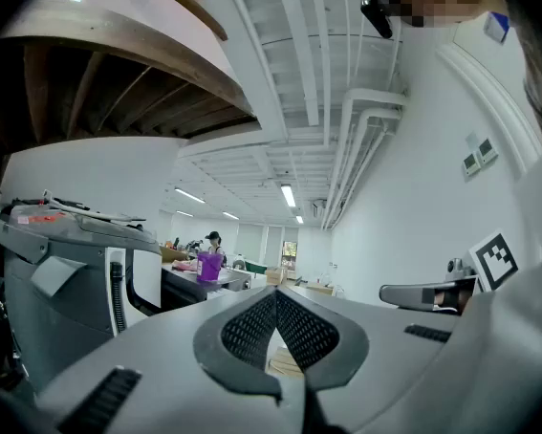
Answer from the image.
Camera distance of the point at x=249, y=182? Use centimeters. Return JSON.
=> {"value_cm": 344.8}
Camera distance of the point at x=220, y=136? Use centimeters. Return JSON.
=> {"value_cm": 170.0}
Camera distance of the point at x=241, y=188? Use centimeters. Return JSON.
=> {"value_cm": 395.0}
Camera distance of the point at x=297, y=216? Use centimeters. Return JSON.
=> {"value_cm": 481.4}
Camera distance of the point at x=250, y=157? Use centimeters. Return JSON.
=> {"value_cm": 245.5}
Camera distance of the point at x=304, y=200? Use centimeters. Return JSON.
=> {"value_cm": 395.5}
